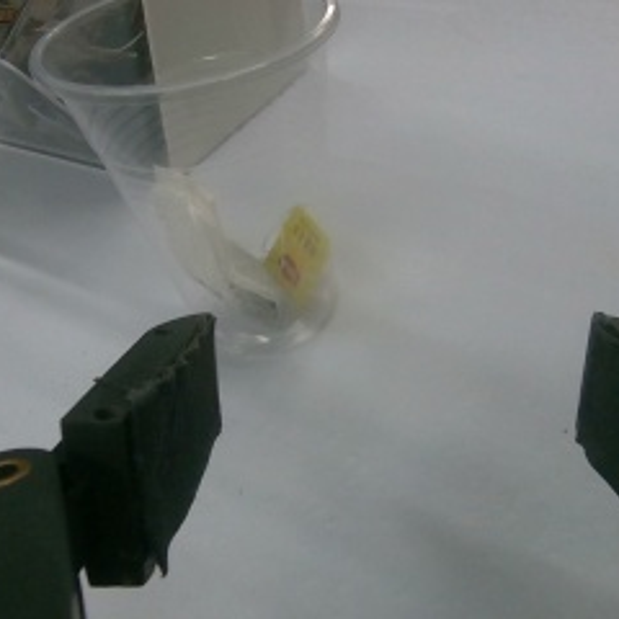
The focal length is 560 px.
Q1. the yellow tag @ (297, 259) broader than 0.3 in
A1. yes

